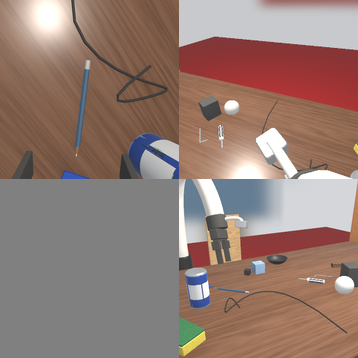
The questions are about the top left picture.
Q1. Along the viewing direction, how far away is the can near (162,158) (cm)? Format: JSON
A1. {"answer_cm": 19.6}

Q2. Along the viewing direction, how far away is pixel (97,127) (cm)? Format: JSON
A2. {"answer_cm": 24.3}

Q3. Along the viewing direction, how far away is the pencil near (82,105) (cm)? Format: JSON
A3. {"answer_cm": 22.8}

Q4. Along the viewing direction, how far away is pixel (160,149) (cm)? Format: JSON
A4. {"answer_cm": 21.0}

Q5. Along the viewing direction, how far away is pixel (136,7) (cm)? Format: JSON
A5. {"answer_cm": 25.4}

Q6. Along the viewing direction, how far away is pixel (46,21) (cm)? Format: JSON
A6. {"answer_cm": 21.7}

